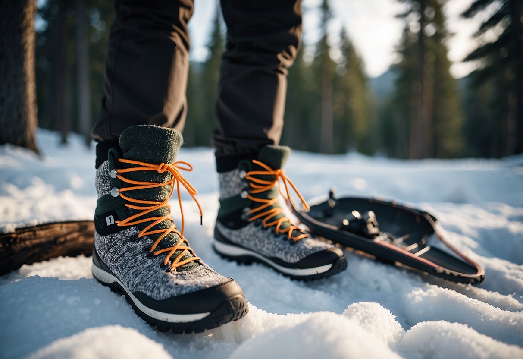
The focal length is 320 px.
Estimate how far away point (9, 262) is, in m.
0.58
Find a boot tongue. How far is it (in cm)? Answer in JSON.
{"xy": [155, 154], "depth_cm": 52.1}
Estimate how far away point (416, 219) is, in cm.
80.3
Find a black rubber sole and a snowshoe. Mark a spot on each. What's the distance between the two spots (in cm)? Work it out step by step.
Black rubber sole: at (198, 326), depth ≈ 43.5 cm
Snowshoe: at (389, 236), depth ≈ 76.1 cm
Offset across the image ≈ 39.2 cm
Depth offset = 76.1 - 43.5 = 32.6 cm
Straight-line distance = sqrt(offset across the image^2 + depth offset^2) = sqrt(39.2^2 + 32.6^2) = 51.0 cm
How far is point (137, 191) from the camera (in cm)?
53.6
